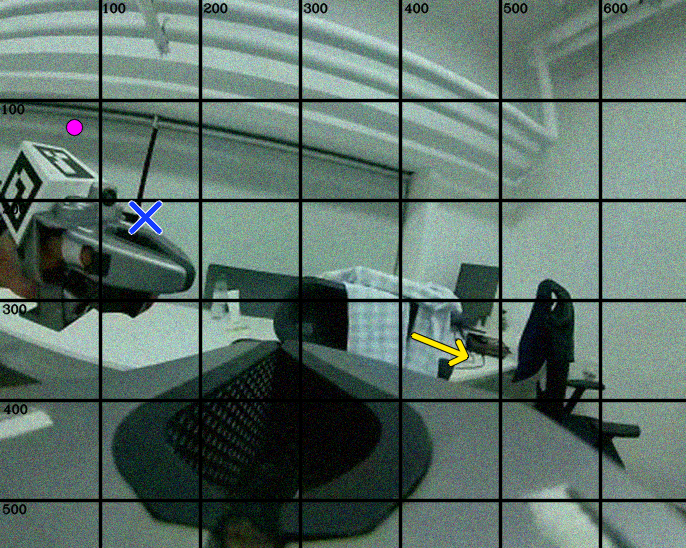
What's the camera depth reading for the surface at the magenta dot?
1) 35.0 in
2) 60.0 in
1
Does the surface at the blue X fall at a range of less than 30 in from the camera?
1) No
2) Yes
1
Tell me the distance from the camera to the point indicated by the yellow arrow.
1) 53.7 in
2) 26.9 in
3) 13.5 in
1
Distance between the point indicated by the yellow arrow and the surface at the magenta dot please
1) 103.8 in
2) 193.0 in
1
